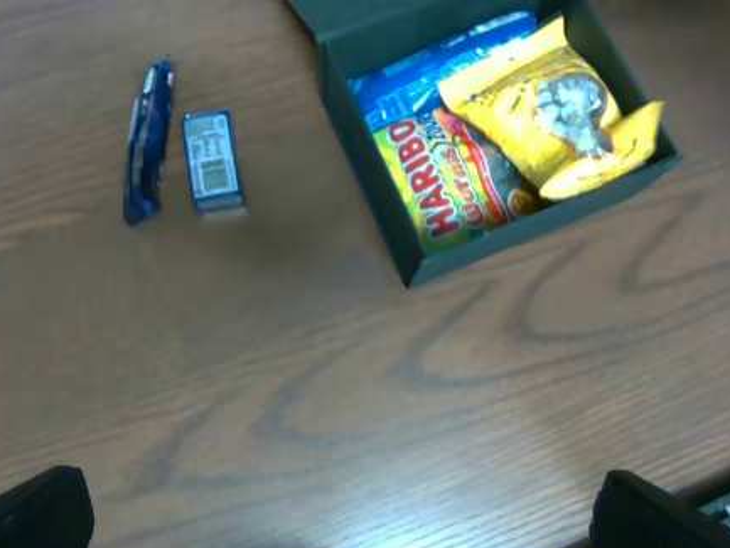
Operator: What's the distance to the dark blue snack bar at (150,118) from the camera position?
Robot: 17.3 in.
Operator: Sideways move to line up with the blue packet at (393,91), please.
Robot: Right 1.8 in.
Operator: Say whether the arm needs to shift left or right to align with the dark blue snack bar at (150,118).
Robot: Left.
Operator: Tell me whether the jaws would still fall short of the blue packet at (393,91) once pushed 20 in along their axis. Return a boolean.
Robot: False
